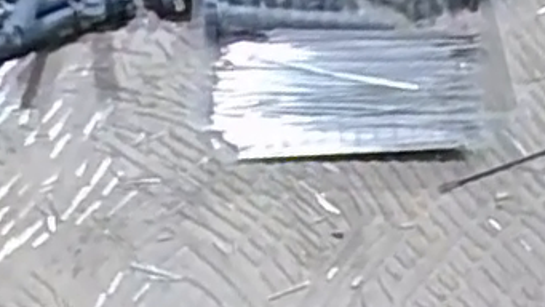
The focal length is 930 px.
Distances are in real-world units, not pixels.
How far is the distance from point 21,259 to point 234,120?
11.4cm

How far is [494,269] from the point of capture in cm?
37.2

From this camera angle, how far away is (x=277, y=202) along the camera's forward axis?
40.0 cm

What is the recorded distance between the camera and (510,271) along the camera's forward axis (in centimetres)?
37.1

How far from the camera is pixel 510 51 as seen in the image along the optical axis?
45.2 centimetres

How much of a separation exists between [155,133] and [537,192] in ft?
0.57

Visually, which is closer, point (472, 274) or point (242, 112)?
point (472, 274)

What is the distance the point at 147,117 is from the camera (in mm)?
436

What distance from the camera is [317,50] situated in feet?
1.51

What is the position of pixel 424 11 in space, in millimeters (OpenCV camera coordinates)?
(77, -71, 469)

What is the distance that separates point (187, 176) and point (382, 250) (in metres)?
0.09

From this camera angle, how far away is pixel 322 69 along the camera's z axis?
0.45 meters

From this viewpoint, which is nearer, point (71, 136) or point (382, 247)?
point (382, 247)

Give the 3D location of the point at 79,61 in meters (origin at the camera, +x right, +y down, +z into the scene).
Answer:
(-0.095, -0.045, 0.465)

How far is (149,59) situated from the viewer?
0.47 meters

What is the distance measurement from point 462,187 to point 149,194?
0.447ft

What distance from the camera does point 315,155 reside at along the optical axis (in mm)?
420

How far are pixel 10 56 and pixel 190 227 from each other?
144 millimetres

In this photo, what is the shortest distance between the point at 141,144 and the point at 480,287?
0.16 metres

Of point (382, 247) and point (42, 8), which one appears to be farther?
point (42, 8)

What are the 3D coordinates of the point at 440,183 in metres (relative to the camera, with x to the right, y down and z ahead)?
(0.073, 0.013, 0.404)
